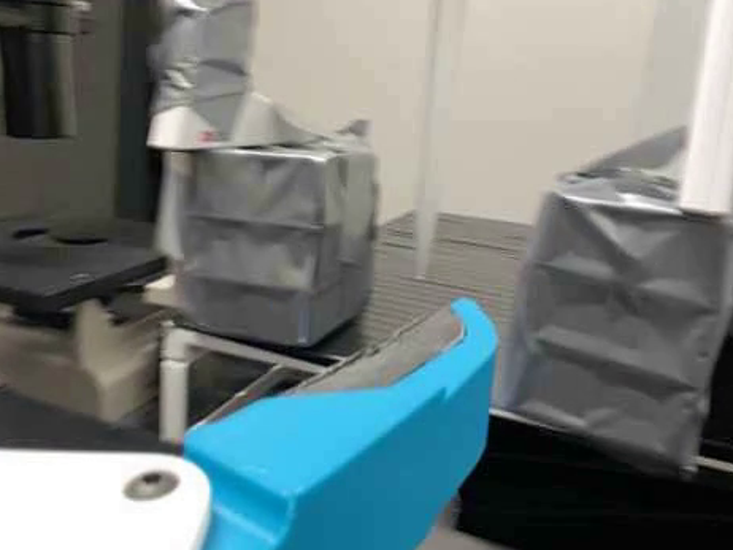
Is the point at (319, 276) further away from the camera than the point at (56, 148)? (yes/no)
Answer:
no
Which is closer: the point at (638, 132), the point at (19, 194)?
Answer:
the point at (638, 132)
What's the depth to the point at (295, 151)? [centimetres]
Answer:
39.5 cm
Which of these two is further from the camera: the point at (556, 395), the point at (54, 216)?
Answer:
the point at (54, 216)
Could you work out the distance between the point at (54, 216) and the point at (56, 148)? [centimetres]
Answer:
58.0 cm
